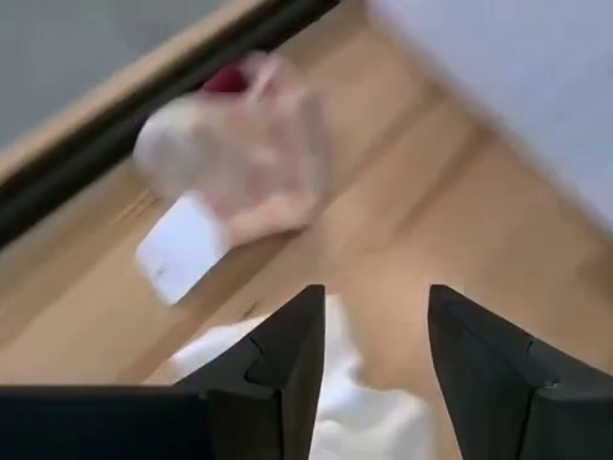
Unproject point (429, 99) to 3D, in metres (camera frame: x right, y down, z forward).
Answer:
(0.080, -0.085, 0.263)

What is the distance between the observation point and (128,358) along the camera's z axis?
20.6cm

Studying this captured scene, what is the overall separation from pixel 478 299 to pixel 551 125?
10.7cm

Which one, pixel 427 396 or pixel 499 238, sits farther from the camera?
pixel 499 238

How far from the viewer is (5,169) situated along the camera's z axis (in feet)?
0.686

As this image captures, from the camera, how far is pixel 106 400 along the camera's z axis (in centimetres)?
3.5

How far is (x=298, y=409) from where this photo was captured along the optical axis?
0.227 ft

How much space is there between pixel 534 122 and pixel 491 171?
39 mm

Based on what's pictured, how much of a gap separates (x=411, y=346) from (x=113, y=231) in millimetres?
167

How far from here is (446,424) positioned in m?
0.209

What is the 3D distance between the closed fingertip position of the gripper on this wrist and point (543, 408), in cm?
5.5

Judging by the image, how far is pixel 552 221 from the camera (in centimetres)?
24.7

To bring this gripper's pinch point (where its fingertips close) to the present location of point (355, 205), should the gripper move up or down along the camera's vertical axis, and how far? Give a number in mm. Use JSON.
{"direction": "up", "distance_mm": 34}

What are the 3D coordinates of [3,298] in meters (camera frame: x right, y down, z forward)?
(-0.143, 0.033, 0.208)

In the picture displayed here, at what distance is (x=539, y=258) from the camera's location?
240 mm

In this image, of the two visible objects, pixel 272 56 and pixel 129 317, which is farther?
pixel 272 56

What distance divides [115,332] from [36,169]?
3.50 inches

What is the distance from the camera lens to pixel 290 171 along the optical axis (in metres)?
0.239

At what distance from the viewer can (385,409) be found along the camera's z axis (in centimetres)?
19.9

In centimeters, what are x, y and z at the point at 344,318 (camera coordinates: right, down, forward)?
(2.0, 4.7, 21.9)

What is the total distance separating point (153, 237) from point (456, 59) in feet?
0.651

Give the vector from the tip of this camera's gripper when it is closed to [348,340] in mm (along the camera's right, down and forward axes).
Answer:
(2, 38, 108)

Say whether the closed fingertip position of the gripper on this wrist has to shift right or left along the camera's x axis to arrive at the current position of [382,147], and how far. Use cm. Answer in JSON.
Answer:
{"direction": "right", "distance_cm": 2.7}

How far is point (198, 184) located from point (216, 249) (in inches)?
1.66

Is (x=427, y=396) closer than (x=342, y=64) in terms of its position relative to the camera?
Yes

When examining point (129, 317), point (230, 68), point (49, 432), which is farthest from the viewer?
point (230, 68)

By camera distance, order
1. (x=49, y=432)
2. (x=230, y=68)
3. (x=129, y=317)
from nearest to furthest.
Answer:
(x=49, y=432) < (x=129, y=317) < (x=230, y=68)
